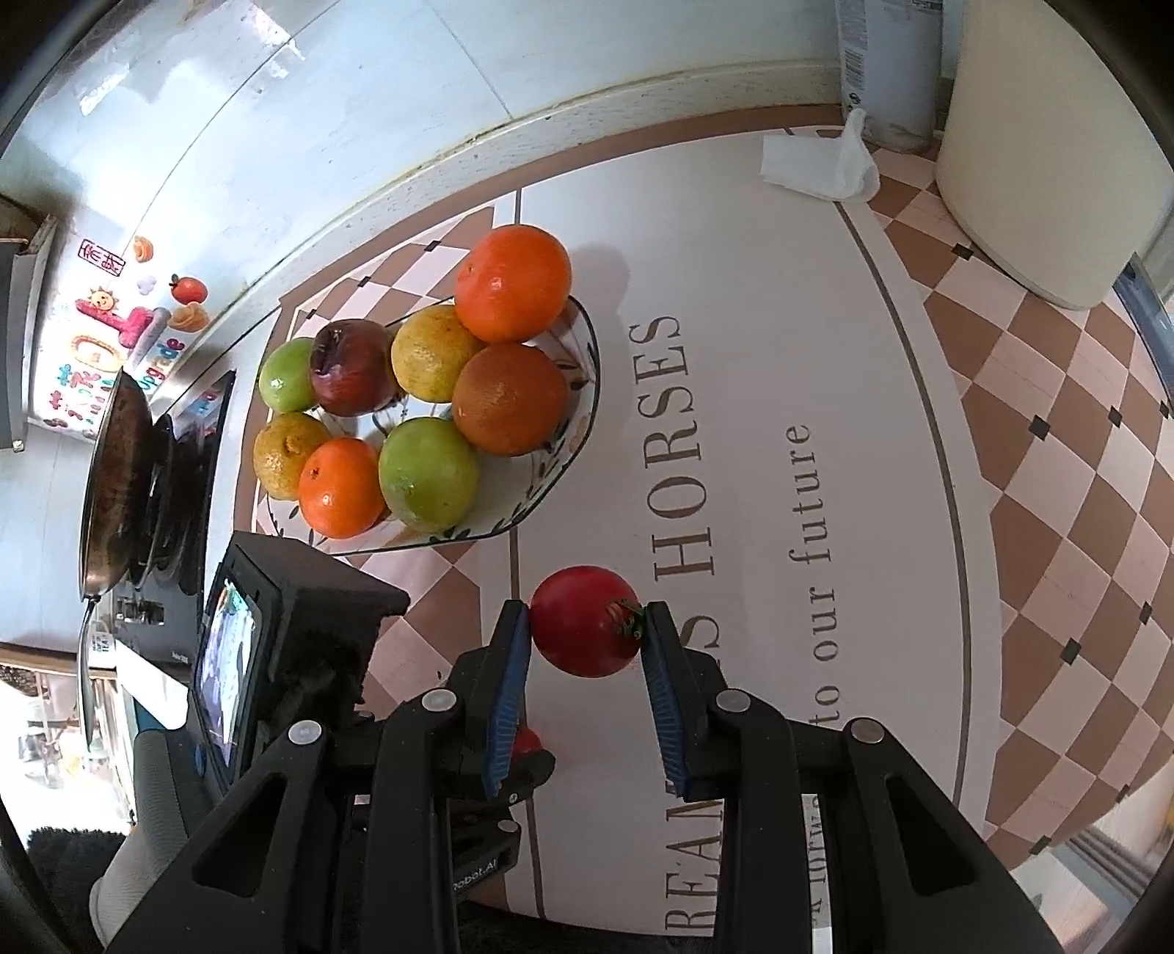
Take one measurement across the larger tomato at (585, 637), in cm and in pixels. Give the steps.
Actual size ≈ 3.1 cm
Endpoints: (585, 565), (585, 678)
Size in pixels = 678 - 565 = 113 px
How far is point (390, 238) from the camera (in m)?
0.361
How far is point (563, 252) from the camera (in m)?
0.198
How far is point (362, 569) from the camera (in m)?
0.278
